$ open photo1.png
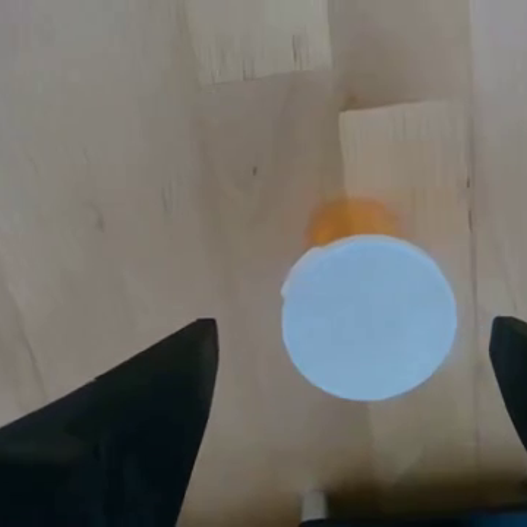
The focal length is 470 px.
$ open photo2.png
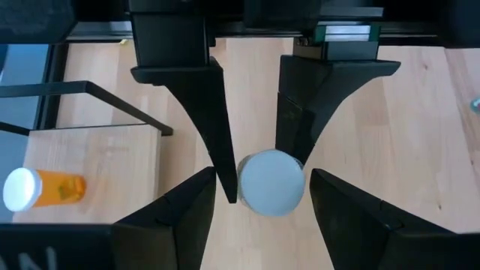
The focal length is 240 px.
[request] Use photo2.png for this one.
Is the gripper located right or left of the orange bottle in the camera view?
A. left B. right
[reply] B. right
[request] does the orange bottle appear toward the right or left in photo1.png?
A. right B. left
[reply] A. right
